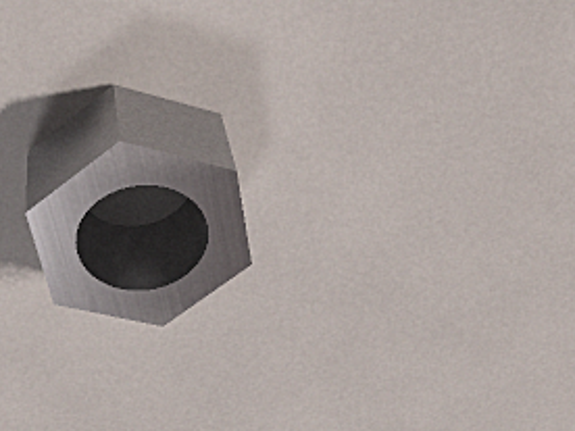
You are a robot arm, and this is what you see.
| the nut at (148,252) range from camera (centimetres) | 14 |
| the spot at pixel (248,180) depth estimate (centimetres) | 14 |
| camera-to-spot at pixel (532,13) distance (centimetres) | 13 |
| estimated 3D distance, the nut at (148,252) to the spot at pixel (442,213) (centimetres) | 4 |
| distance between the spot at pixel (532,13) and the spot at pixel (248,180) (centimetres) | 4 |
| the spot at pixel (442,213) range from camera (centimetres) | 15 |
